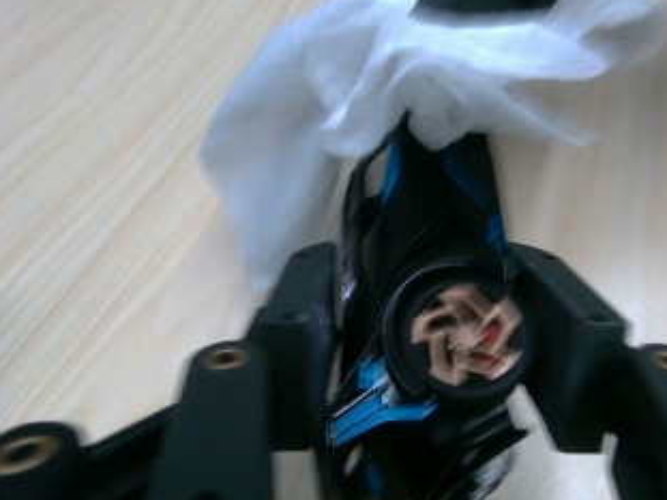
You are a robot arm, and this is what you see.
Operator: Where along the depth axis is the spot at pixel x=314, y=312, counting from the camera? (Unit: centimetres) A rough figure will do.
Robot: 8 centimetres from the camera.
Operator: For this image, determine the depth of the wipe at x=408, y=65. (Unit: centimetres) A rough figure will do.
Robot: I'd say 7 centimetres.
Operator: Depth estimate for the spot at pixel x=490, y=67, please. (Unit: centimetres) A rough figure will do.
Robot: 7 centimetres.
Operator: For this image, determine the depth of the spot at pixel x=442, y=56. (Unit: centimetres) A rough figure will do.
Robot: Roughly 7 centimetres.
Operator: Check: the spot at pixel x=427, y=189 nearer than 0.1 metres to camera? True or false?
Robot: True.
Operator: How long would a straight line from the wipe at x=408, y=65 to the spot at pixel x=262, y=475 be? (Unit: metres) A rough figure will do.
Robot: 0.06 metres or so.
